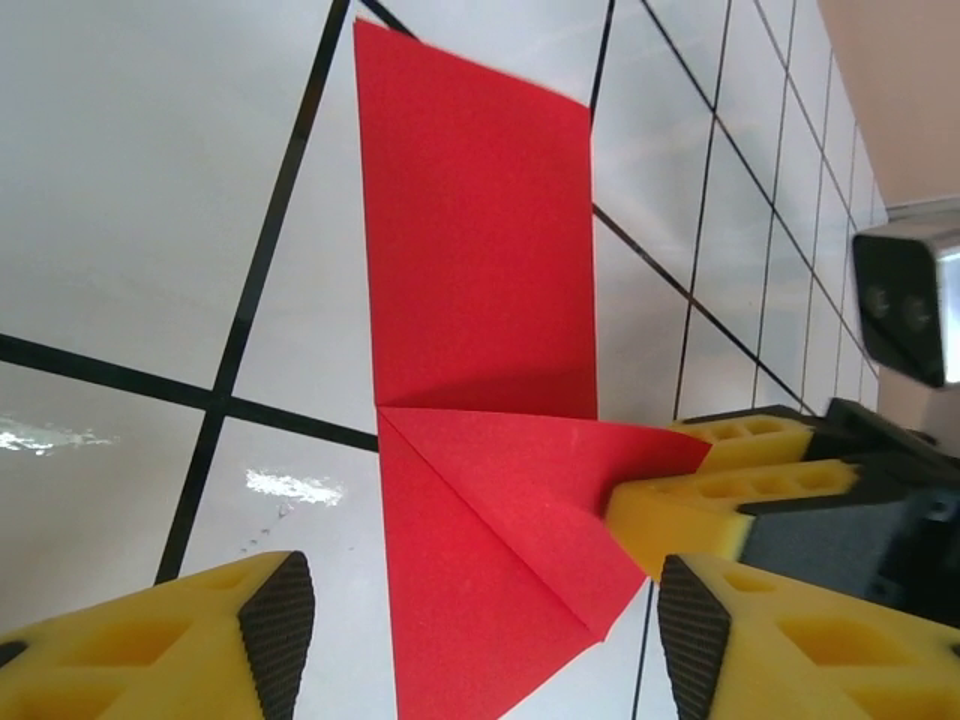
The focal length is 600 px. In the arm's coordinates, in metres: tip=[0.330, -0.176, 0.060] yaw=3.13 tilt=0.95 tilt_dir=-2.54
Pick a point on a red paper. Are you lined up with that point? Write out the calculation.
Red paper: at (507, 573)
Going straight down, the gripper lands at: (303, 525)
Gap right in the image ≈ 0.068 m
Gap up in the image ≈ -0.026 m
Image right, in the arm's axes = (cos(yaw), sin(yaw)) = (cos(3.13), sin(3.13)) = (-1.000, 0.012)
Image up, in the arm's axes = (-sin(yaw), cos(yaw)) = (-0.012, -1.000)
Move = gap right · image right + gap up · image up = 0.068 · (-1.000, 0.012) + (-0.026) · (-0.012, -1.000) = (-0.068, 0.027) m
Target = tip + move = (0.330, -0.176) + (-0.068, 0.027) = (0.262, -0.149) m
Distance to move = √((-0.068)² + 0.027²) = 0.073 m
Lined up (within 0.02 m)? 0.073 ≥ 0.02, so no
